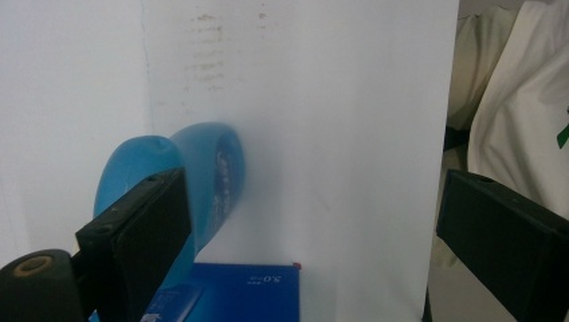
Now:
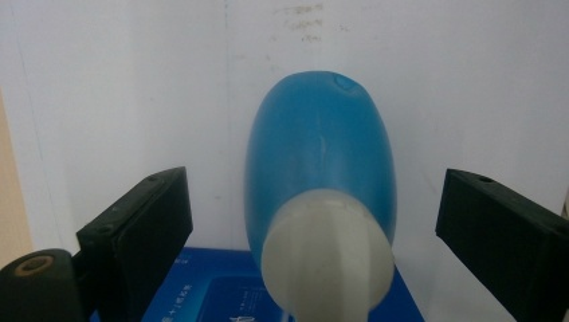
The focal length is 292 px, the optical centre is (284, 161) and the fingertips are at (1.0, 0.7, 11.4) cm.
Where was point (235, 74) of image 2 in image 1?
[157, 117]
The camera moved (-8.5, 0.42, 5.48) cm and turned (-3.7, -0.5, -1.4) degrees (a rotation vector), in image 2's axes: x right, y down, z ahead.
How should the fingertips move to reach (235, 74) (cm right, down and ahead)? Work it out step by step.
Match in image 1: (157, 117)
Lens distortion: small
Corrected for the turn = (157, 117) rotated by (3.7, 0.5, 1.4) degrees = (160, 95)
Parallax in x = 160 - 235 = -75 px
Pixels from centre = 160 - 284 = -124 px
Depth = (focal length * move right - pixels from centre * move ahead) / parallax = (292 * (-8.5) - (-124) * 5.48) / (-75) = (-2482 - (-679.52)) / (-75) = -1802.48 / (-75) = 24.0 cm
Right of the camera = (x - centre x) * depth / focal length = (235 - 284) * 24.0 / 292 = -4.0 cm
Down from the camera = (y - centre y) * depth / focal length = (74 - 161) * 24.0 / 292 = -7.2 cm
From the fingertips = (right, down, depth) - fingertips = (-4.0, -7.2, 24.0) - (1.0, 0.7, 11.4) = (-5.0, -7.9, 12.6) cm
Between the fingers? no
